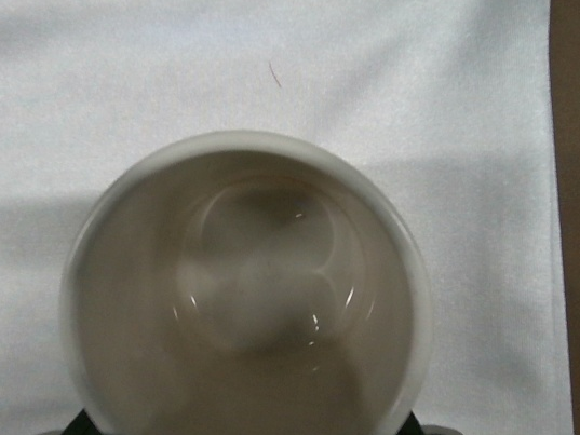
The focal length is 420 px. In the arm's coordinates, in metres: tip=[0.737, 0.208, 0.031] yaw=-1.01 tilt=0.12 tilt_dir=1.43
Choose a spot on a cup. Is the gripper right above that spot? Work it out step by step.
Cup: at (246, 323)
Going straight down, the gripper lands at: (251, 384)
Gap right in the picture: about -0.004 m
Gap up in the picture: about 0.019 m
Picture right, in the arm's axes = (cos(yaw), sin(yaw)) = (cos(-1.01), sin(-1.01)) = (0.532, -0.847)
Picture up, in the arm's axes = (-sin(yaw), cos(yaw)) = (0.847, 0.532)
Move = gap right * picture right + gap up * picture up = -0.004 * (0.532, -0.847) + 0.019 * (0.847, 0.532) = (0.014, 0.013) m
Goal = tip + move = (0.737, 0.208) + (0.014, 0.013) = (0.751, 0.221) m
Distance to move = sqrt(0.014^2 + 0.013^2) = 0.019 m
Lined up (within 0.02 m)? 0.019 < 0.02, so yes
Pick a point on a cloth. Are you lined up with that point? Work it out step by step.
Cloth: at (66, 75)
Going straight down, the gripper lands at: (251, 384)
Gap right in the picture: about -0.087 m
Gap up in the picture: about 0.131 m
Picture right, in the arm's axes = (cos(yaw), sin(yaw)) = (cos(-1.01), sin(-1.01)) = (0.532, -0.847)
Picture up, in the arm's axes = (-sin(yaw), cos(yaw)) = (0.847, 0.532)
Move = gap right * picture right + gap up * picture up = -0.087 * (0.532, -0.847) + 0.131 * (0.847, 0.532) = (0.065, 0.143) m
Goal = tip + move = (0.737, 0.208) + (0.065, 0.143) = (0.802, 0.351) m
Distance to move = sqrt(0.065^2 + 0.143^2) = 0.157 m
Lined up (within 0.02 m)? 0.157 >= 0.02, so no
